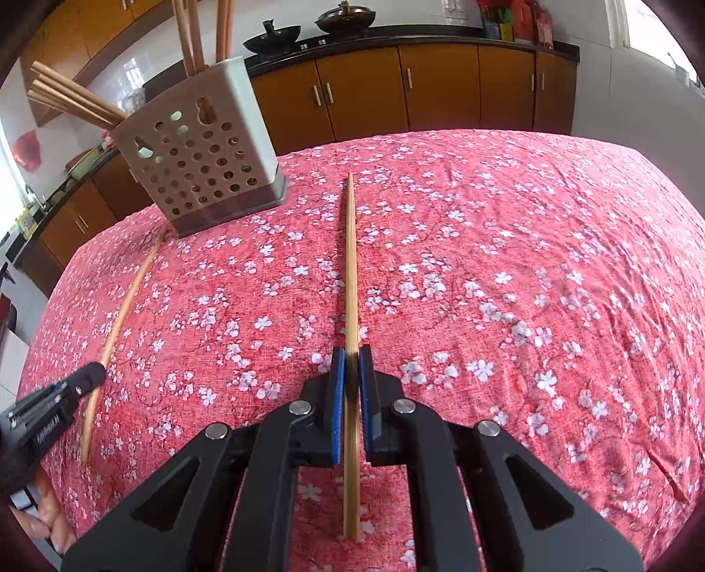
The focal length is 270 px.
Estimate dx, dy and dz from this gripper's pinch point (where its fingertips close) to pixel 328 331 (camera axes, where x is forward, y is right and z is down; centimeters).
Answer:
(1.5, -1.4, -1.2)

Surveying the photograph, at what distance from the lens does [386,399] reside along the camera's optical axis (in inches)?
3.33

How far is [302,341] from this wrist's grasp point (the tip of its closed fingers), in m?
0.03

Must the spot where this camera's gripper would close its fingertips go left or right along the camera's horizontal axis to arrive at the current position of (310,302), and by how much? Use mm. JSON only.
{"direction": "left", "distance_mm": 26}

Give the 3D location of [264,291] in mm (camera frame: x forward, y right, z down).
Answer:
(172, -58, 4)

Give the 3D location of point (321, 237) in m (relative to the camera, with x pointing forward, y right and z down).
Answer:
(0.196, -0.022, -0.035)

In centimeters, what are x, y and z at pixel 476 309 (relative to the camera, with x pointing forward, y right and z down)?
(13.5, 6.7, 1.3)

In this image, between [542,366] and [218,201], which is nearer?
[542,366]

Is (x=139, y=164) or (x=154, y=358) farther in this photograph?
(x=139, y=164)

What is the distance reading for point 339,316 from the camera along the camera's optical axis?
0.492 ft

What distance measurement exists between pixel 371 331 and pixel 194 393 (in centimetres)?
11.0

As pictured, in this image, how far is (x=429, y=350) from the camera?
0.13 meters

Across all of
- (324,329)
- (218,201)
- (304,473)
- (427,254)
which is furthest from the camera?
(218,201)

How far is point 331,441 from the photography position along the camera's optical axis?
0.222ft

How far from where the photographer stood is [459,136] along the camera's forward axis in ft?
0.92

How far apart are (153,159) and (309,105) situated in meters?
1.14

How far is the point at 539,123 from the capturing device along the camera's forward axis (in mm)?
1110

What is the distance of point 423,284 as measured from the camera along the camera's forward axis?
0.15m

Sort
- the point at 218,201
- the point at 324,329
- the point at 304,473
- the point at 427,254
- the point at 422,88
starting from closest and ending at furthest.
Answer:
the point at 304,473 < the point at 324,329 < the point at 427,254 < the point at 218,201 < the point at 422,88

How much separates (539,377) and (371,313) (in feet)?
0.32

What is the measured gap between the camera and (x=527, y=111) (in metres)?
1.07

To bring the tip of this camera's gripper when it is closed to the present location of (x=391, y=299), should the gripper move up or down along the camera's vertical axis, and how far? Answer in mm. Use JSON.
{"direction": "up", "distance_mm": 29}

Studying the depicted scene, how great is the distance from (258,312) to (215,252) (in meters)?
0.09

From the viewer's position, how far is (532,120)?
3.620ft

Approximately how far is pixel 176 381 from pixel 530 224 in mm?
269

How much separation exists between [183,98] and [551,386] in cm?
29.8
